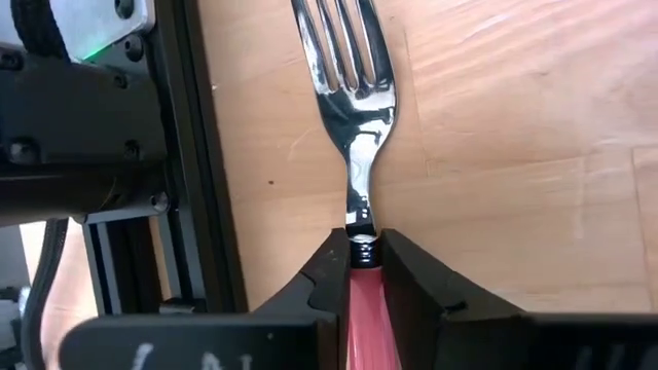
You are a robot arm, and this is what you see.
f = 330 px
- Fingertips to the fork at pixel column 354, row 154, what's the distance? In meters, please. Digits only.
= 0.030
